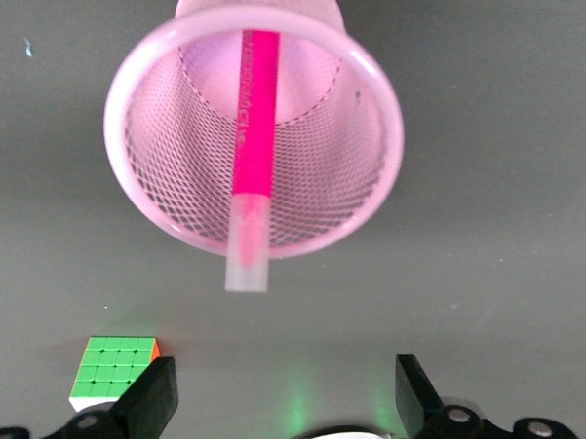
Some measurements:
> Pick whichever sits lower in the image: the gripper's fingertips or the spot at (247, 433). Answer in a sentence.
In the image, the spot at (247, 433) appears lower than the gripper's fingertips.
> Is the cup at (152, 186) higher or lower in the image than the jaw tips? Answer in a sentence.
The cup at (152, 186) is higher in the image.
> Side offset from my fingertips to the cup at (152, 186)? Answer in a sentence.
The left/right displacement of the cup at (152, 186) relative to the tool tip is 44 millimeters left.
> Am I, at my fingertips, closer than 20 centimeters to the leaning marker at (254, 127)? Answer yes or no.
yes
